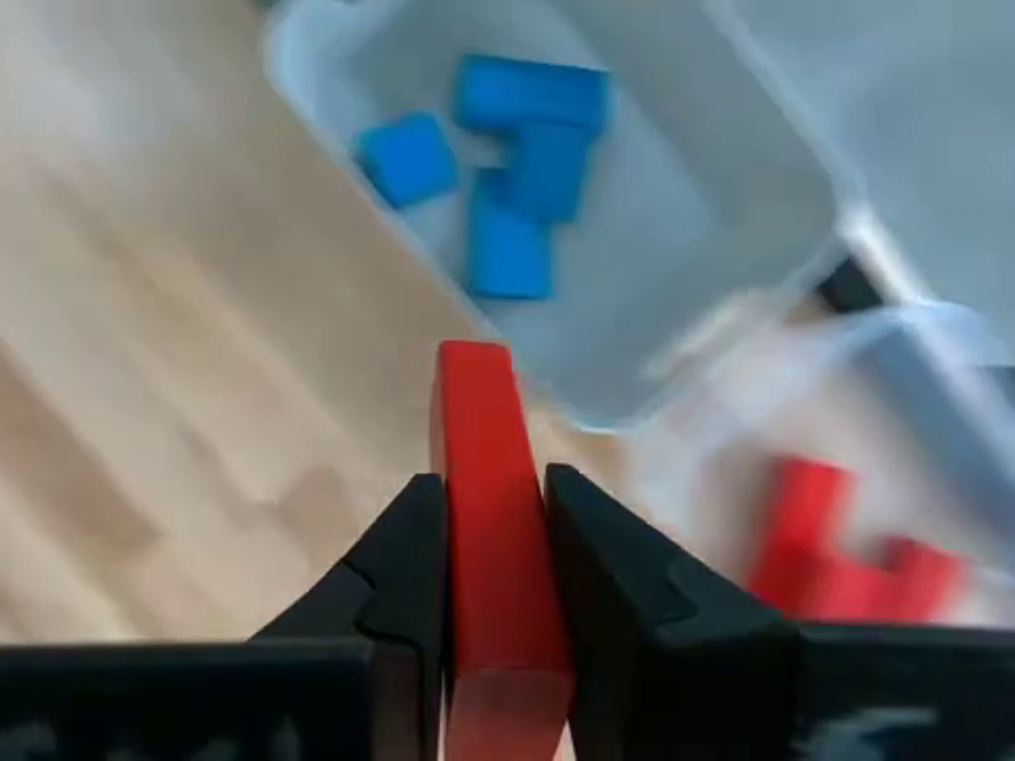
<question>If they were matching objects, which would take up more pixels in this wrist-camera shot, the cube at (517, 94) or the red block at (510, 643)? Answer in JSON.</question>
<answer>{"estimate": "the red block"}</answer>
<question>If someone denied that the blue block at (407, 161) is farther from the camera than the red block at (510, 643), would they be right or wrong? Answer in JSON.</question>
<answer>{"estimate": "wrong"}</answer>
